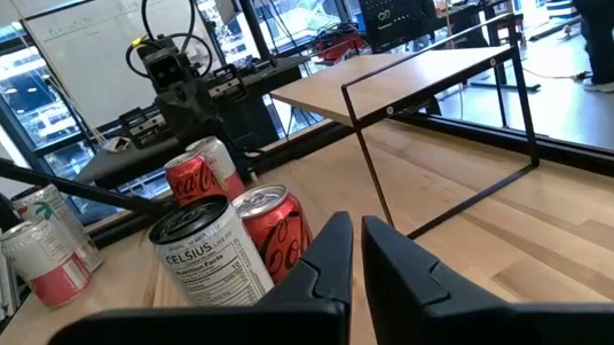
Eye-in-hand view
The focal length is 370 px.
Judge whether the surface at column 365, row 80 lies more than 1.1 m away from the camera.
No
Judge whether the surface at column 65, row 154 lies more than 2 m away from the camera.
Yes
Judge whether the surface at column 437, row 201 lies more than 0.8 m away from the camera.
No
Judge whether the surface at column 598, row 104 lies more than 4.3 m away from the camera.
No
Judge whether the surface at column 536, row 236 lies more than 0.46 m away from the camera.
No
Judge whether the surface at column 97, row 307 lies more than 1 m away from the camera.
No
